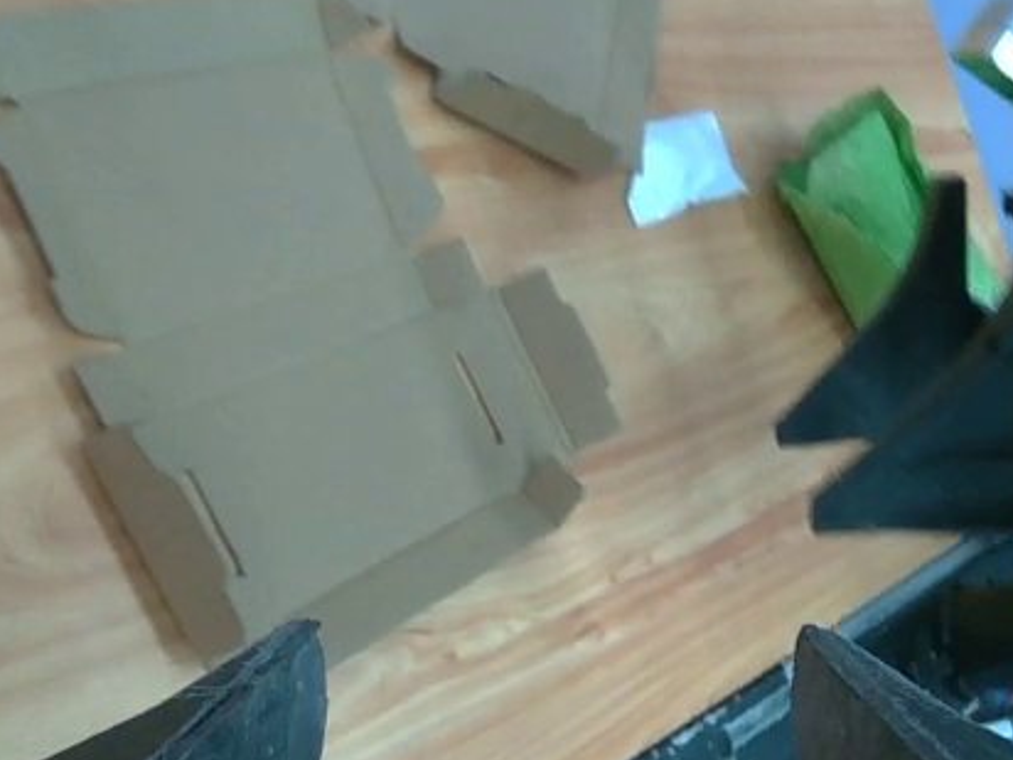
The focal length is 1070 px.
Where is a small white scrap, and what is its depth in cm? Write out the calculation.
Location: (687, 173)
Edges: (660, 120), (690, 206)
Size in the image = sqrt((690 - 660)^2 + (206 - 120)^2) = 91 px
Actual size ≈ 4.7 cm
Distance from the camera = focal length * actual size / size in the image = 1070 * 4.7 / 91 = 55.3 cm
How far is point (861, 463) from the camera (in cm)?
33.9
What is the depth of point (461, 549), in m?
0.417
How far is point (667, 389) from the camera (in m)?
0.512
